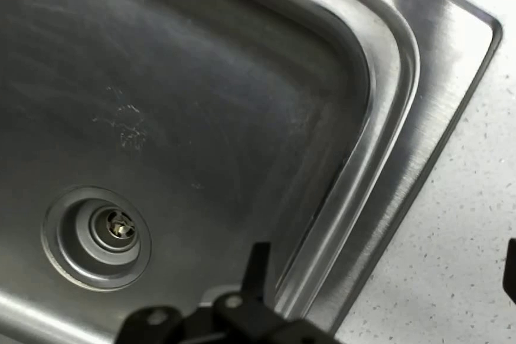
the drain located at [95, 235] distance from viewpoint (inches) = 18.4
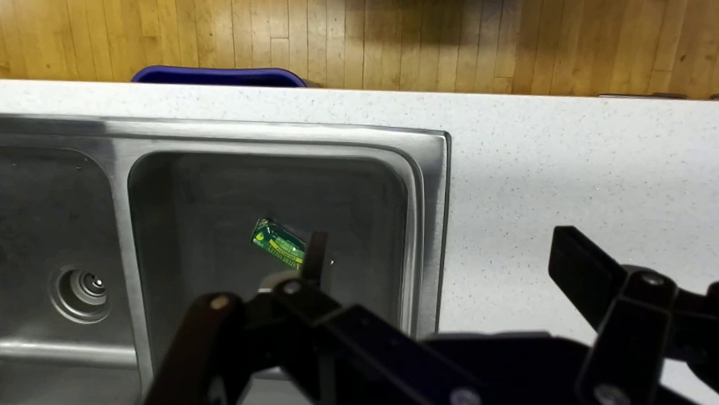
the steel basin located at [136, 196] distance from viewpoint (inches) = 21.2
